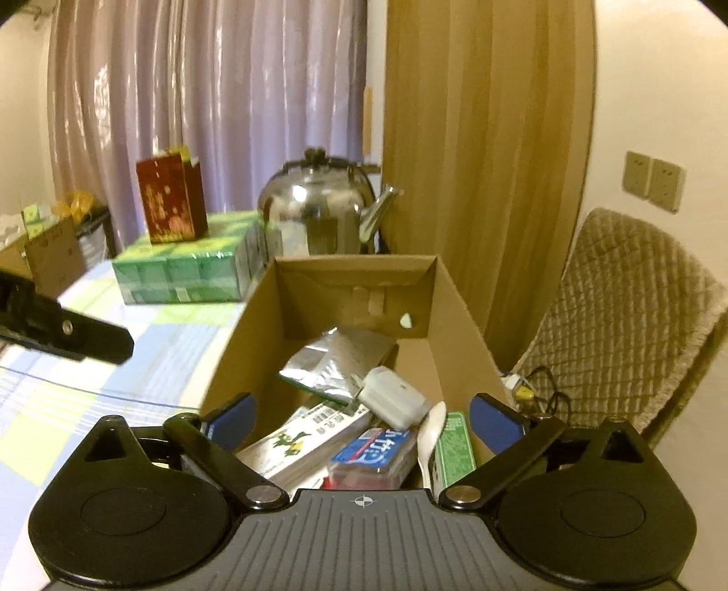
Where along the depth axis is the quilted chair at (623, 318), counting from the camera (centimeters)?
48.5

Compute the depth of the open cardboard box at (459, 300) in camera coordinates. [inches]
12.8

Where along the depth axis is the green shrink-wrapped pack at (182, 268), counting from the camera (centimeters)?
51.4

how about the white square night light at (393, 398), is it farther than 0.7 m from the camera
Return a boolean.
False

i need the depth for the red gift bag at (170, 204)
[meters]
0.506

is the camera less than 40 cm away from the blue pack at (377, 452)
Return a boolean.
True

